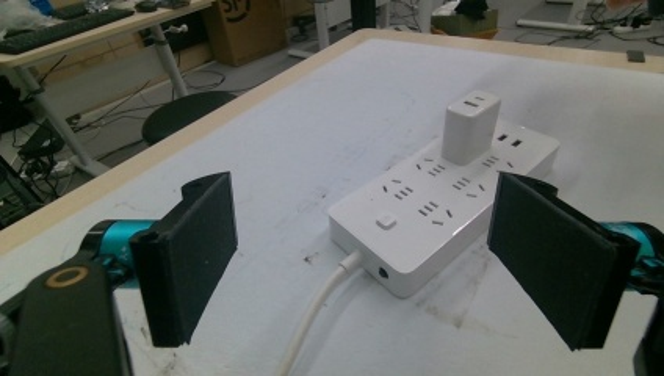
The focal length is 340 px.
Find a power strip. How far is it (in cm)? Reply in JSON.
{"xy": [414, 218], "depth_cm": 25.7}
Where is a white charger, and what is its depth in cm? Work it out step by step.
Location: (472, 116)
Edge pixels: (463, 165), (476, 91)
Size in the image = sqrt((476 - 463)**2 + (165 - 91)**2) = 75 px
True size ~ 6.4 cm
Depth = focal length * true size / size in the image = 340 * 6.4 / 75 = 29.0 cm
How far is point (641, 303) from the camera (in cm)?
22.0
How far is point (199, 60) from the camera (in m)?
2.683
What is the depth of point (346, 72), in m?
0.554
